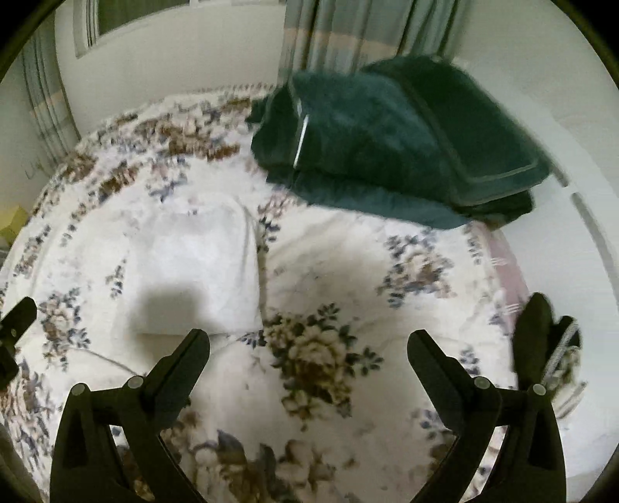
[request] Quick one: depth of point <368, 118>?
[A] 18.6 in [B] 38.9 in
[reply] A
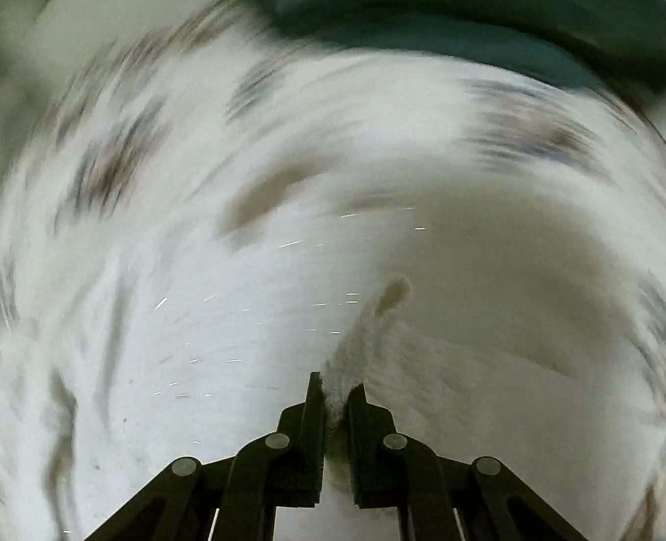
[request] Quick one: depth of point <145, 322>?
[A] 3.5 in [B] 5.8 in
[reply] B
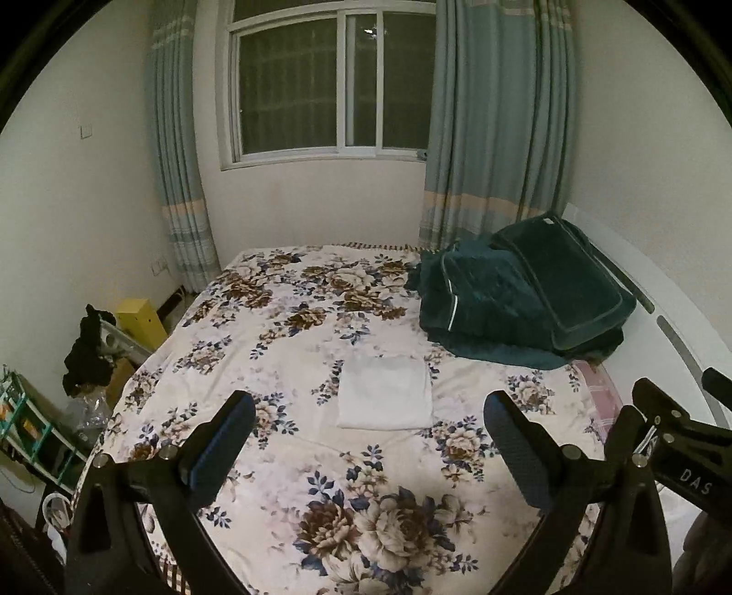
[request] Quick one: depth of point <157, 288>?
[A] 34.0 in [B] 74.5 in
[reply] B
